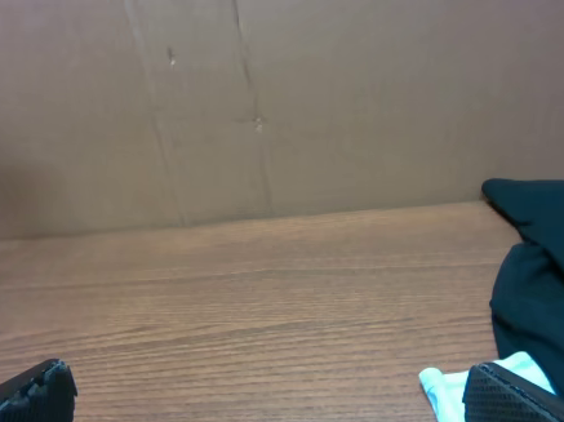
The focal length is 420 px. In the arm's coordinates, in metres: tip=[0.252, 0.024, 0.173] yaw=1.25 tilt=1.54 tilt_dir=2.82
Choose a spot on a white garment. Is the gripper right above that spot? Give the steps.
White garment: pixel (443, 386)
Going straight down, the gripper lands: below the image
Gap right in the image ≈ 0.101 m
Gap up in the image ≈ 0.153 m
Image right, in the arm's axes = (cos(yaw), sin(yaw)) = (cos(1.25), sin(1.25)) = (0.315, 0.949)
Image up, in the arm's axes = (-sin(yaw), cos(yaw)) = (-0.949, 0.315)
Move = gap right × image right + gap up × image up = 0.101 × (0.315, 0.949) + 0.153 × (-0.949, 0.315) = (-0.113, 0.144) m
New position = tip + move = (0.252, 0.024) + (-0.113, 0.144) = (0.139, 0.168) m
Distance to move = √((-0.113)² + 0.144²) = 0.183 m
Lined up (within 0.02 m)? 0.183 ≥ 0.02, so no
